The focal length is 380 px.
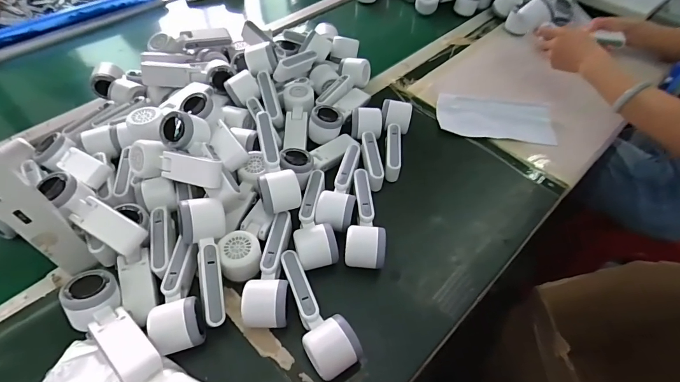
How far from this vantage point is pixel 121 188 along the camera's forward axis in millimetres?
590

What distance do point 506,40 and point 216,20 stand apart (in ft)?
2.600

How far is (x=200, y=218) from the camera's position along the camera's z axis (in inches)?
19.67

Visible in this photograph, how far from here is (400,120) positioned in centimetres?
67.6

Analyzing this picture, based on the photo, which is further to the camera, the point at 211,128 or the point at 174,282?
the point at 211,128

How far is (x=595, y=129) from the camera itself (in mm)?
709

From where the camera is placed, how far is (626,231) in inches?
33.80

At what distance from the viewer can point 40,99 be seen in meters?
0.947

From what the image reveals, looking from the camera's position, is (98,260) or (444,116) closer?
(98,260)

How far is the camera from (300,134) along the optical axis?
677 millimetres

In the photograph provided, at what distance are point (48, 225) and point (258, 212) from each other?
0.254m

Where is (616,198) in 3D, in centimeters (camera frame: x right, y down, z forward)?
(61.0, 1.6, 82.8)

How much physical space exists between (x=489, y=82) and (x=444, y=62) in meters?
0.124

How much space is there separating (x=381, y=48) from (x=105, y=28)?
76.3cm

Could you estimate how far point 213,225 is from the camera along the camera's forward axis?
0.504 meters

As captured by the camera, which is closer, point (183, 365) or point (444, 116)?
point (183, 365)

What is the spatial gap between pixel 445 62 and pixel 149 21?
2.718 feet

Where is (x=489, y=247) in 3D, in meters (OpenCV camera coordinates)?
(0.227, 0.085, 0.569)

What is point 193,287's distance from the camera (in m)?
0.507

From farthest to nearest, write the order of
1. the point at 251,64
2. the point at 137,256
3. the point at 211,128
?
1. the point at 251,64
2. the point at 211,128
3. the point at 137,256

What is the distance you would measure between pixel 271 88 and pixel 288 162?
183mm

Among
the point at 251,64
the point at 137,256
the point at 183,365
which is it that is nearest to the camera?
the point at 183,365

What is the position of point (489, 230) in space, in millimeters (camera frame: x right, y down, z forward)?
(233, 62, 586)
